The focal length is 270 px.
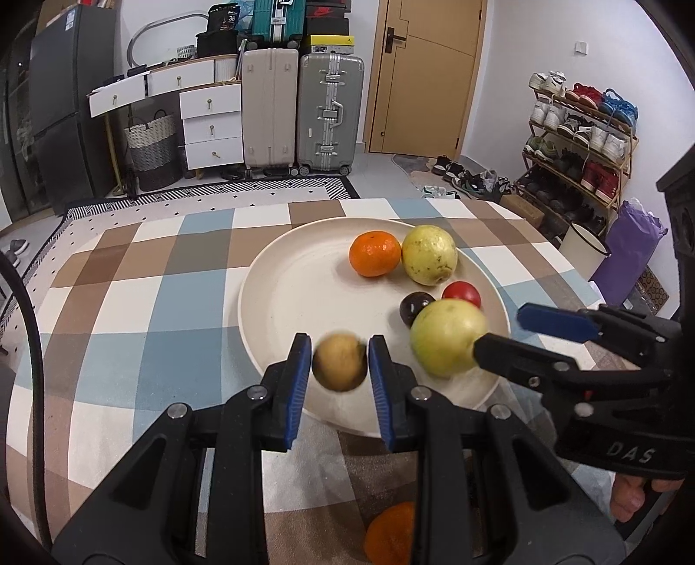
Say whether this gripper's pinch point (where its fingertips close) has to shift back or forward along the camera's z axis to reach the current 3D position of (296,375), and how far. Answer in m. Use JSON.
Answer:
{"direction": "back", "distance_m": 0.042}

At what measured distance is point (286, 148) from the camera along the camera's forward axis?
1.900 m

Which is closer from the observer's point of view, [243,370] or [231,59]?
[243,370]

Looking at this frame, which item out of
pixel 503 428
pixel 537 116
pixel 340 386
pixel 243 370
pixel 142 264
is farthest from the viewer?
pixel 537 116

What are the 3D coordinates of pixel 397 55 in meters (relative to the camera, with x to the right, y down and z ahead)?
(0.546, -2.066, 1.878)

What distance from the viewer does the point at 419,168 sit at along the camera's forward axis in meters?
2.337

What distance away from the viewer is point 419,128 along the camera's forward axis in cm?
248.8

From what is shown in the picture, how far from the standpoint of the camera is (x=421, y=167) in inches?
93.01

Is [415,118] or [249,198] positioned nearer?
[249,198]

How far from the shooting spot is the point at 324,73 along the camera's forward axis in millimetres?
1514

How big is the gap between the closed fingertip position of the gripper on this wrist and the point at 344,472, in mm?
96

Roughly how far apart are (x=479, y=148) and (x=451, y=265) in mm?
3066

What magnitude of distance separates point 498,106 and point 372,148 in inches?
58.75

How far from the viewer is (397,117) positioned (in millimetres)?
2358

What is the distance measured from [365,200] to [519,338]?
0.991 ft

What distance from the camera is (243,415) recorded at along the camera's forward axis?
6.3 centimetres

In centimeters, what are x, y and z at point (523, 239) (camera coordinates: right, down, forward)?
(31.9, -5.7, 38.5)

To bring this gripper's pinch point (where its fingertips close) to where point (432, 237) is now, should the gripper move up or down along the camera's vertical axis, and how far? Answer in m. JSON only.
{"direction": "up", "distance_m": 0.068}

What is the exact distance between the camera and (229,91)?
1.489m

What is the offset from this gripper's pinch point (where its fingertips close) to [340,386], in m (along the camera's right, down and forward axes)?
(0.000, 0.021, -0.008)

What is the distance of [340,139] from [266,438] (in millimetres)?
2156

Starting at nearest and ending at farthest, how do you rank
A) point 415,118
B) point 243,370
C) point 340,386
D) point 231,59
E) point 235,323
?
point 340,386 < point 243,370 < point 235,323 < point 231,59 < point 415,118

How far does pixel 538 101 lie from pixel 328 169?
176.5cm

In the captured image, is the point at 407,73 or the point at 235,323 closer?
the point at 235,323

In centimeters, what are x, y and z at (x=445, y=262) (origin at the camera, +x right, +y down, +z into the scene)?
(9.8, -0.9, 23.7)

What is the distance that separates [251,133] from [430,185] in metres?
1.476

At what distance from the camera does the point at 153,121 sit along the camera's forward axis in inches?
54.24
